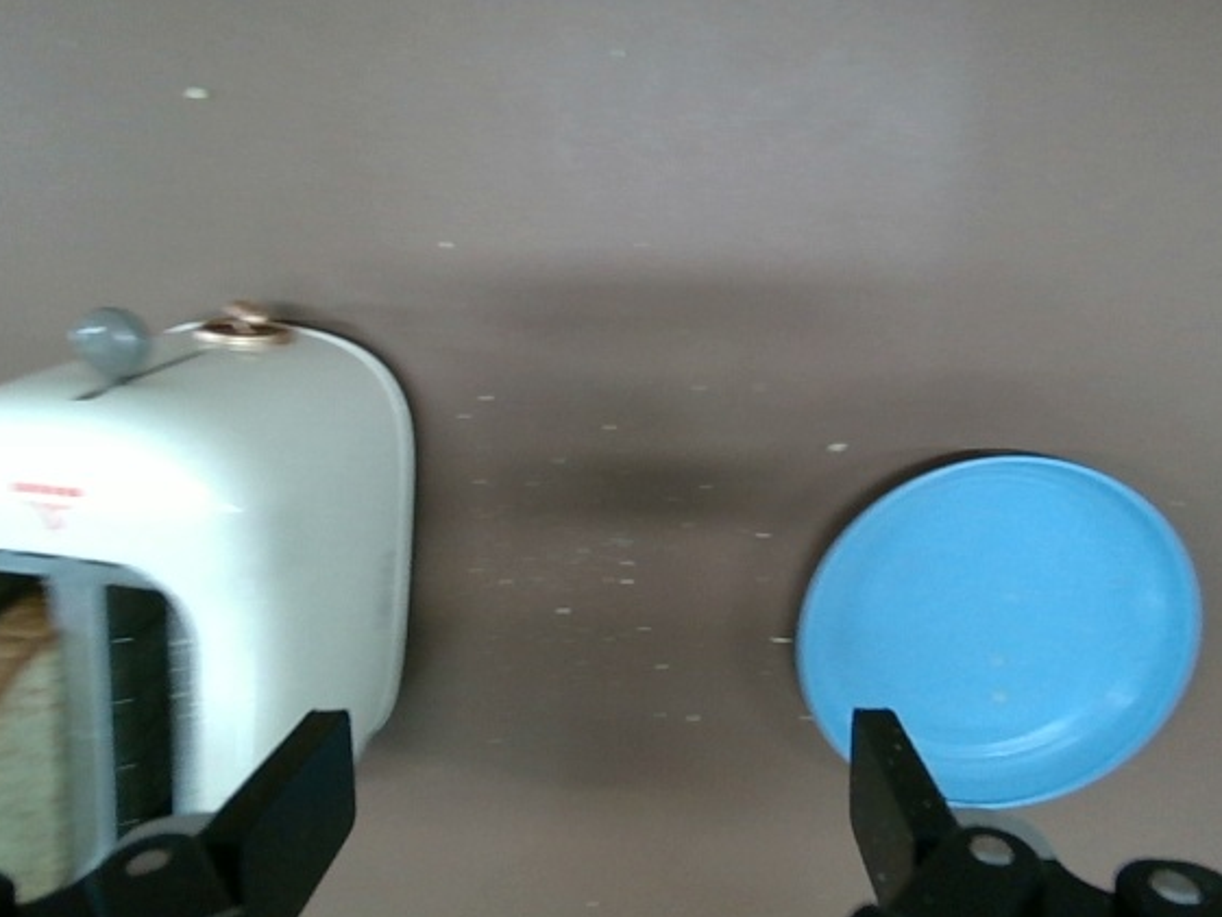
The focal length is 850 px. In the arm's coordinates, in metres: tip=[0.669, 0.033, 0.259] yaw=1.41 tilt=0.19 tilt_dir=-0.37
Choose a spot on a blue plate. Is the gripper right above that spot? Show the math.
Blue plate: pixel (1007, 604)
Going straight down, the gripper lands at: (658, 388)
Offset right in the picture ≈ 0.181 m
Offset up in the picture ≈ -0.116 m
Picture right, in the arm's axes = (cos(yaw), sin(yaw)) = (cos(1.41), sin(1.41)) = (0.160, 0.987)
Picture up, in the arm's axes = (-sin(yaw), cos(yaw)) = (-0.987, 0.160)
Move = offset right × picture right + offset up × picture up = 0.181 × (0.160, 0.987) + (-0.116) × (-0.987, 0.160) = (0.143, 0.160) m
Target = tip + move = (0.669, 0.033) + (0.143, 0.160) = (0.812, 0.193) m
Length of the move = √(0.143² + 0.160²) = 0.215 m
Lined up (within 0.02 m)? 0.215 ≥ 0.02, so no
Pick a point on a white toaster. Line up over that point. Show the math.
White toaster: pixel (208, 506)
Going straight down, the gripper lands at: (658, 388)
Offset right in the picture ≈ -0.139 m
Offset up in the picture ≈ 0.003 m
Picture right, in the arm's axes = (cos(yaw), sin(yaw)) = (cos(1.41), sin(1.41)) = (0.160, 0.987)
Picture up, in the arm's axes = (-sin(yaw), cos(yaw)) = (-0.987, 0.160)
Move = offset right × picture right + offset up × picture up = -0.139 × (0.160, 0.987) + 0.003 × (-0.987, 0.160) = (-0.025, -0.137) m
Target = tip + move = (0.669, 0.033) + (-0.025, -0.137) = (0.644, -0.104) m
Length of the move = √((-0.025)² + (-0.137)²) = 0.139 m
Already lined up (within 0.02 m)? 0.139 ≥ 0.02, so no
